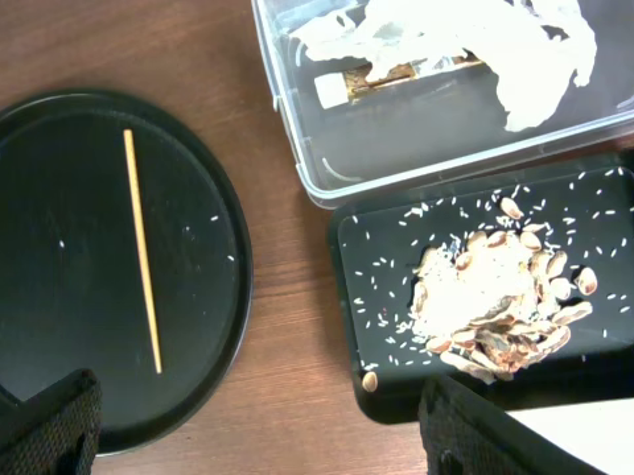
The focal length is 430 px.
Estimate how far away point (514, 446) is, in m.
0.062
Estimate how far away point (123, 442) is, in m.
0.422
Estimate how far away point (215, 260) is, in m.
0.413
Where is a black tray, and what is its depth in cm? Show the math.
Position in the image: (618, 360)
Endpoints: (503, 174), (528, 406)
Size in the image = sqrt((528 - 503)^2 + (406 - 174)^2) = 233 px
Actual size: about 19.4 cm
Depth = focal length * actual size / size in the image = 430 * 19.4 / 233 = 35.8 cm
